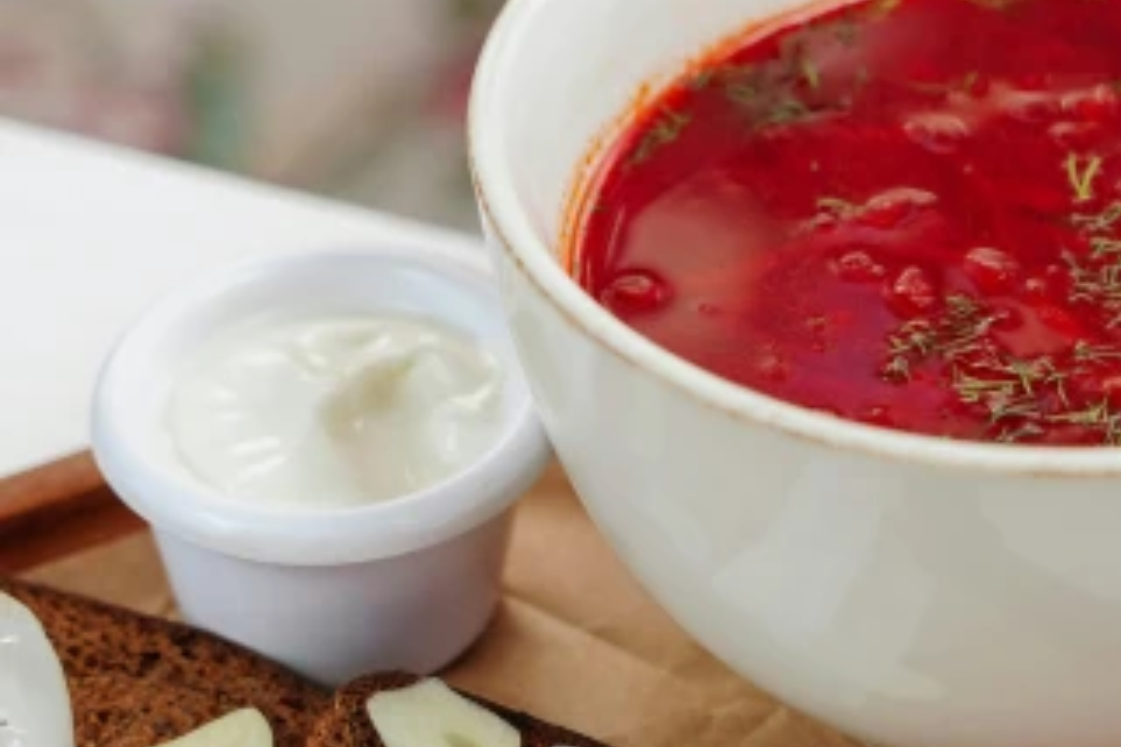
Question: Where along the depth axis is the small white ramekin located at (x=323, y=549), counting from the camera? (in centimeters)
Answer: 59.1 centimeters

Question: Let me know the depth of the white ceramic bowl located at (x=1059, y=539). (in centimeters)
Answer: 51.7 centimeters

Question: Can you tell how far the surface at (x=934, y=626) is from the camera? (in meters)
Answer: 0.531 meters

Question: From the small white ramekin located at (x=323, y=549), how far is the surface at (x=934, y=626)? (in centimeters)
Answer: 10.1 centimeters

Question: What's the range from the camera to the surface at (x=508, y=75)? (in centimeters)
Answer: 57.4 centimeters

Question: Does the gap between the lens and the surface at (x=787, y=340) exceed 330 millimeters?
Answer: yes

